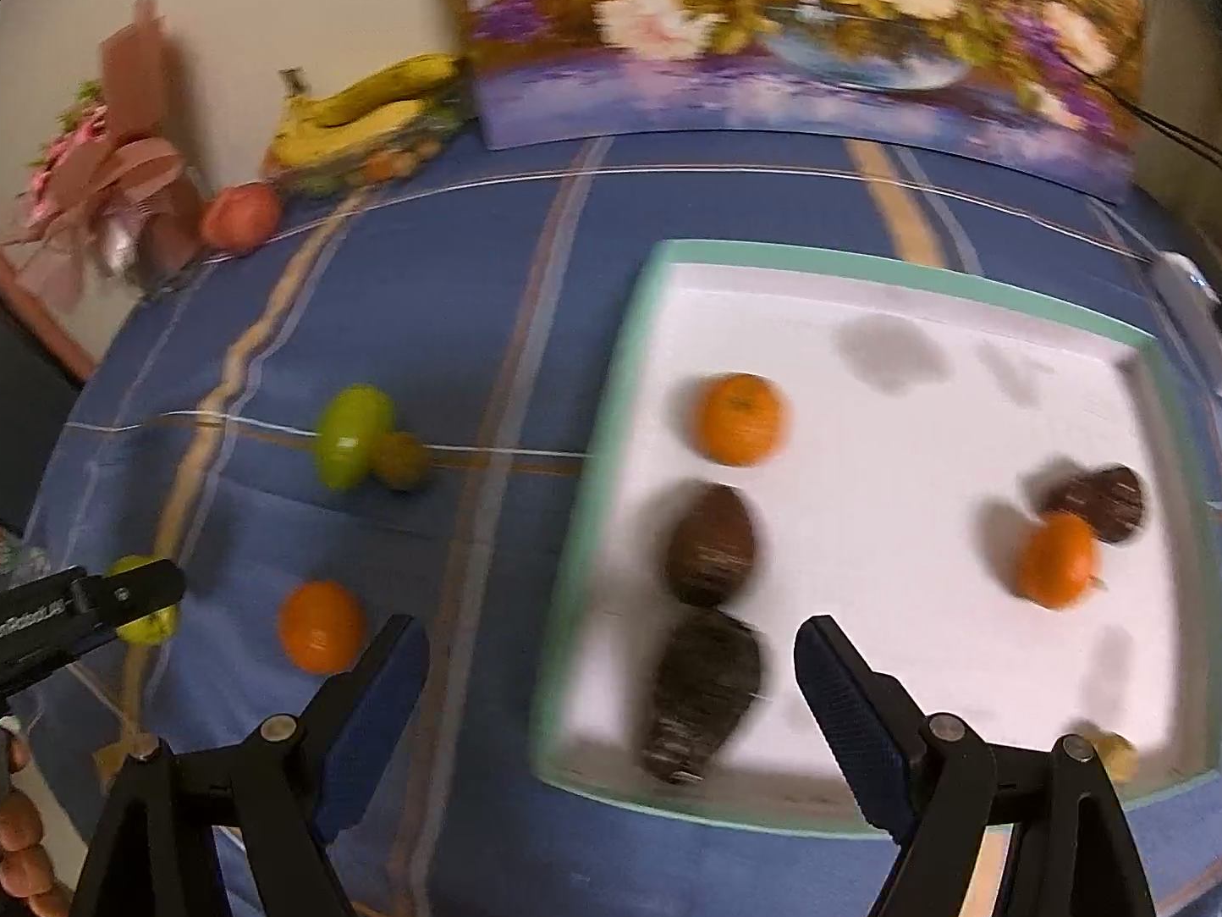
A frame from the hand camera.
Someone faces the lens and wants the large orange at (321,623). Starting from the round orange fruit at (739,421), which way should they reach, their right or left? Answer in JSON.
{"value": "right"}

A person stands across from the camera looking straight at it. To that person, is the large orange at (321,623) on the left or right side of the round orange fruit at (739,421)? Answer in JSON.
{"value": "right"}

